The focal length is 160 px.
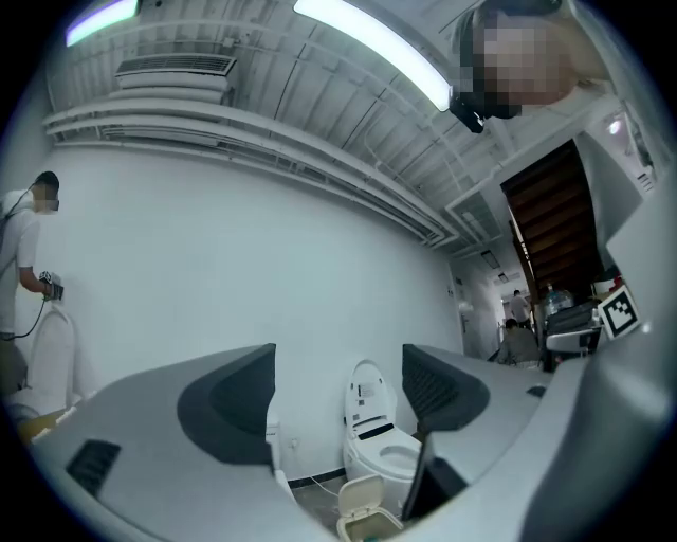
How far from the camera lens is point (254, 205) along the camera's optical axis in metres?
1.143

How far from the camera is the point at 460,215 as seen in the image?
186.1 cm

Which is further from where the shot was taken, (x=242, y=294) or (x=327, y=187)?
(x=327, y=187)

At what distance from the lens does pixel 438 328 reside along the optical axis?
1805mm

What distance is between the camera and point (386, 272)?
1.651 m

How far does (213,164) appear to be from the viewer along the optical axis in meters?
1.043

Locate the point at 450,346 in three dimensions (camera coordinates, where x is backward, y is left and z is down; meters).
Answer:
(-1.822, -1.506, 1.052)

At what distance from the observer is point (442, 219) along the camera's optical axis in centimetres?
184.4

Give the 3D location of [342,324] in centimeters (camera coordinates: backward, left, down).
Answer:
(-117.4, -1.1, 41.1)

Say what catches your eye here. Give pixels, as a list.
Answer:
- trash bin [364,511]

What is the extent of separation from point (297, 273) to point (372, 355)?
34.92 inches

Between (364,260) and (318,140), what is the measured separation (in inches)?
44.37

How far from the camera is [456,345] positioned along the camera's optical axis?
1916 mm

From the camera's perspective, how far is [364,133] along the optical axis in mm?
1215

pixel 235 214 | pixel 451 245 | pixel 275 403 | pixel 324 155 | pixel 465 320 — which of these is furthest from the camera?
pixel 451 245

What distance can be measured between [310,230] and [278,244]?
324mm

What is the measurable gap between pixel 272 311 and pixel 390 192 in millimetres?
1684

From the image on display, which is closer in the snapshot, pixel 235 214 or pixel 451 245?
pixel 235 214
